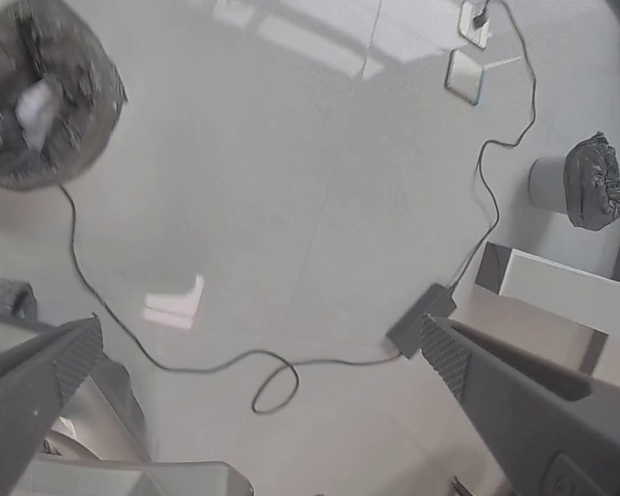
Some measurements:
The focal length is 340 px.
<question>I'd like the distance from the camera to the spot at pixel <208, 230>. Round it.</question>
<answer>Approximately 0.68 m.</answer>
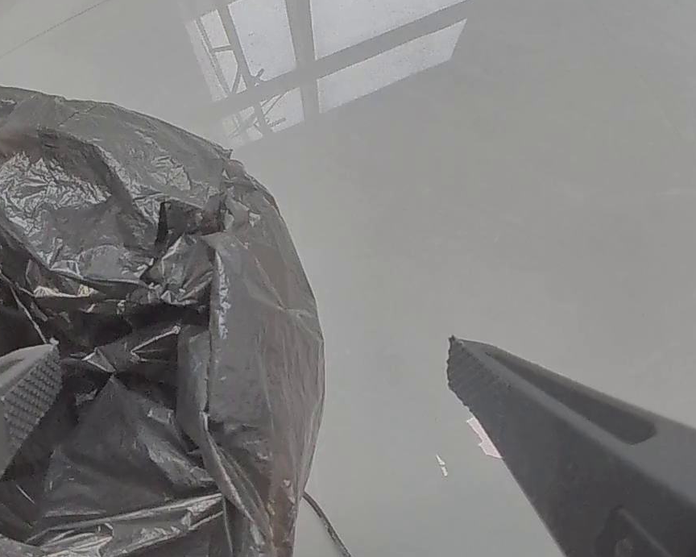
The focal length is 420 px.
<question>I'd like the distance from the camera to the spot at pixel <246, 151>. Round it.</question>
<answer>Approximately 0.40 m.</answer>
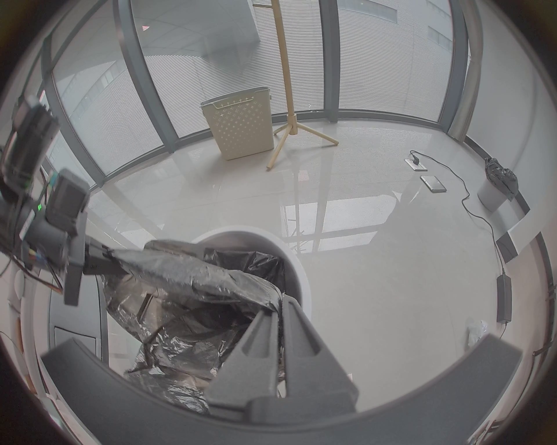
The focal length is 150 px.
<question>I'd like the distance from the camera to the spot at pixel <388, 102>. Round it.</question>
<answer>Approximately 0.97 m.</answer>
